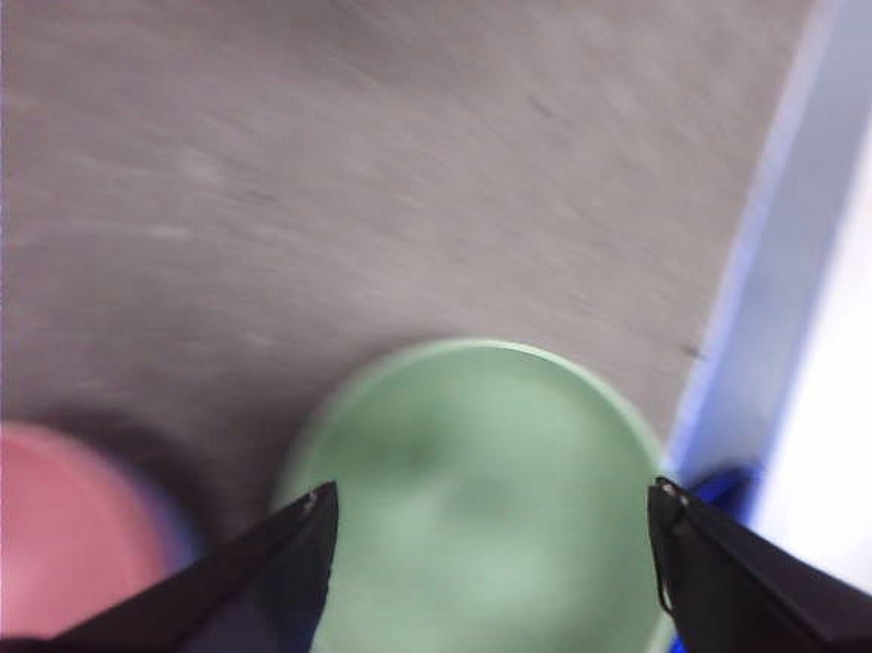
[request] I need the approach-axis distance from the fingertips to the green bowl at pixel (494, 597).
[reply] 14.0 cm more.
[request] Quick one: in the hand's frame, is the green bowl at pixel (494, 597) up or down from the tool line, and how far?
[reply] Move the gripper 13.7 cm down.
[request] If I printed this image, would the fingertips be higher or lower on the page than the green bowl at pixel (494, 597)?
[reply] In the image, the fingertips appear higher than the green bowl at pixel (494, 597).
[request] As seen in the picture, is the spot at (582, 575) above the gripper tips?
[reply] No.
